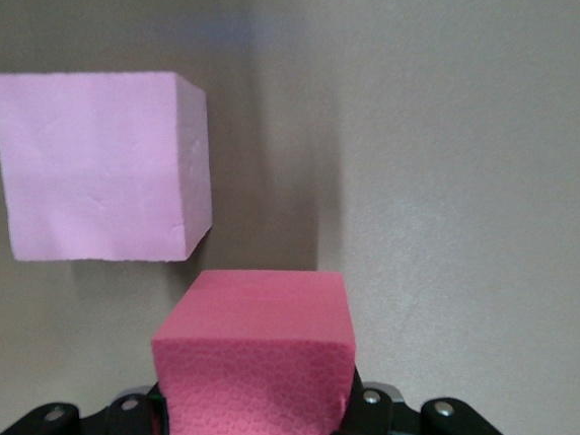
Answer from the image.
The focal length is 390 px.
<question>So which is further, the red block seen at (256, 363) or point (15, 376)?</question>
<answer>point (15, 376)</answer>
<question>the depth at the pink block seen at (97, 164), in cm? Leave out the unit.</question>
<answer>13.1</answer>
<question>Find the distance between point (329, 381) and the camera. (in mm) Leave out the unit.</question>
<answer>115</answer>
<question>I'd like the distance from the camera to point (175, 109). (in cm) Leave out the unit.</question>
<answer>12.9</answer>
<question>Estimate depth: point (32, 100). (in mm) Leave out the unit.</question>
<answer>127</answer>
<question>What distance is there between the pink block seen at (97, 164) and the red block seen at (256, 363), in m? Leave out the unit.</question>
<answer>0.083</answer>
